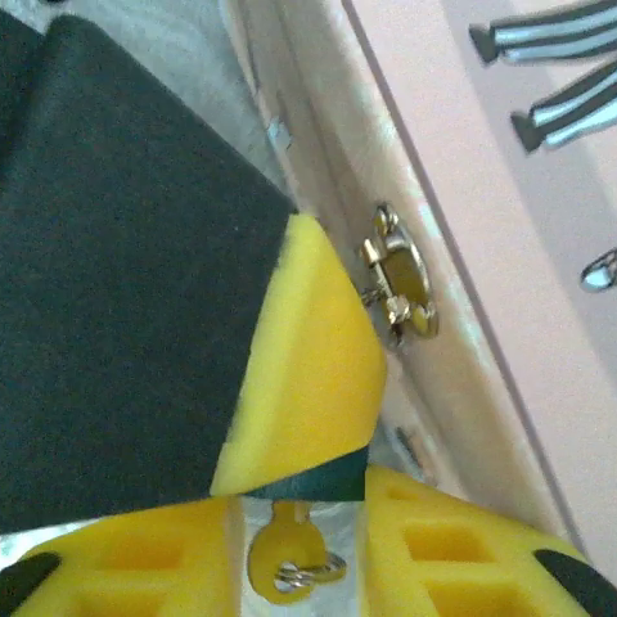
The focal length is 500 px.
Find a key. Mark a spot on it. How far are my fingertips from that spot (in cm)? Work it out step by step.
Where the fingertips would meet: pixel (296, 499), depth: about 9.3 cm
Key: pixel (287, 553), depth: about 9.6 cm
Ahead = object depth - fingertip depth = 9.6 - 9.3 = 0.3 cm
Right of the fingertips: about -0.2 cm
Down from the fingertips: about 1.2 cm
Distance = sqrt(ahead^2 + right^2 + down^2) = sqrt(0.3^2 + (-0.2)^2 + 1.2^2) = 1.3 cm
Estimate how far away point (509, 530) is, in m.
0.07
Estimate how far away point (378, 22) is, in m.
0.07
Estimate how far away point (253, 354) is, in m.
0.06
